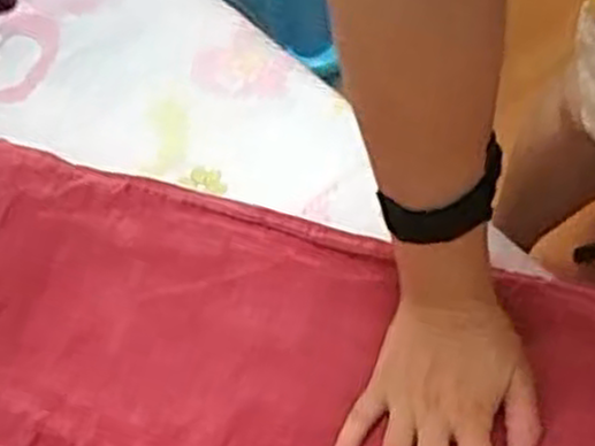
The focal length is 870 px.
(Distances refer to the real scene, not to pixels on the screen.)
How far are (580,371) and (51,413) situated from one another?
0.32 metres

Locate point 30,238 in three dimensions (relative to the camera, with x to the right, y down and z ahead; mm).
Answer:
(-184, 13, 616)

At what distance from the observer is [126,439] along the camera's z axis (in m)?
0.52

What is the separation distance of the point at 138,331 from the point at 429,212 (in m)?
0.22

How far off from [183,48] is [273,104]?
3.78 inches

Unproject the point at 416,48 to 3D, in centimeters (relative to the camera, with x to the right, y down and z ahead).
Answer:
(5.2, -7.5, 38.7)

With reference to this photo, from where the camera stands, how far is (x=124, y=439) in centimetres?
52.3

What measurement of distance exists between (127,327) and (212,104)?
20.1 cm

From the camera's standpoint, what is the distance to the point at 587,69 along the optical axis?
2.244 ft

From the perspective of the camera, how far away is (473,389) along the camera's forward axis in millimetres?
493

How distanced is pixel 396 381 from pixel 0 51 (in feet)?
1.53

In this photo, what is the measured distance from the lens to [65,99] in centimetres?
71.2

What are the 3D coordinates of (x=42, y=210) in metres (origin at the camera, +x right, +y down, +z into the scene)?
(-0.179, -0.006, 0.627)

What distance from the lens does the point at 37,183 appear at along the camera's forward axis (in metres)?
0.64

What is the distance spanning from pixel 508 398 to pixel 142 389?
0.23 m

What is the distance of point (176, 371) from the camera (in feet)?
1.80

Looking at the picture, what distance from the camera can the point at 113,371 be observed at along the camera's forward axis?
557mm

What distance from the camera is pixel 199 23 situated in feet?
2.42
